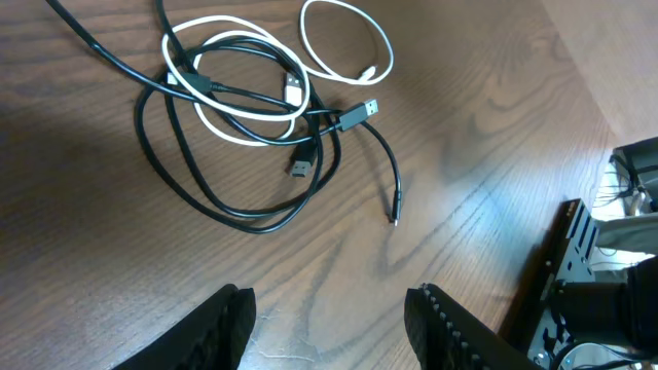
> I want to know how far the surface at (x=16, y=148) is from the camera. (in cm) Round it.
The surface at (x=16, y=148) is at a depth of 18 cm.
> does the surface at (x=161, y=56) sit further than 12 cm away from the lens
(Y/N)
Y
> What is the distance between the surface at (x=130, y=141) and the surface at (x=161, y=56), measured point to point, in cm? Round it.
The actual distance between the surface at (x=130, y=141) and the surface at (x=161, y=56) is close to 7 cm.
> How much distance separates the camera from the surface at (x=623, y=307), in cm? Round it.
In this image, the depth of the surface at (x=623, y=307) is roughly 31 cm.
